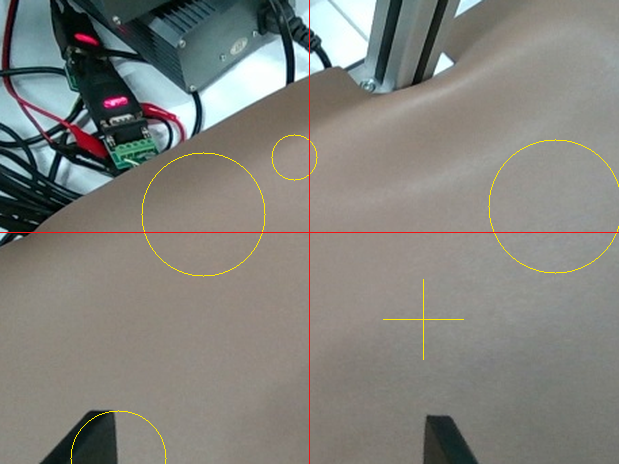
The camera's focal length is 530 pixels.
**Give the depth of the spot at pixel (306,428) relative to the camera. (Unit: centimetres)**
30.0 centimetres

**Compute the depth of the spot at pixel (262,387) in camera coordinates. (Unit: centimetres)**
30.8 centimetres

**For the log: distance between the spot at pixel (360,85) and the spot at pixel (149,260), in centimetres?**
20.0 centimetres

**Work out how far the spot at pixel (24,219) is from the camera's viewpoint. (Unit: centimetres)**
35.0 centimetres

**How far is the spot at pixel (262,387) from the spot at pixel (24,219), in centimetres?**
19.7 centimetres

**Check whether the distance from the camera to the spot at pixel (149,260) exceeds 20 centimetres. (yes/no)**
yes

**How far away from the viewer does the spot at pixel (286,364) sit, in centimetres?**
31.5 centimetres

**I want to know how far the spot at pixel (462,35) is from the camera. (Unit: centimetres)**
42.6 centimetres

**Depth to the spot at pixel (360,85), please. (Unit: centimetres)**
39.7 centimetres

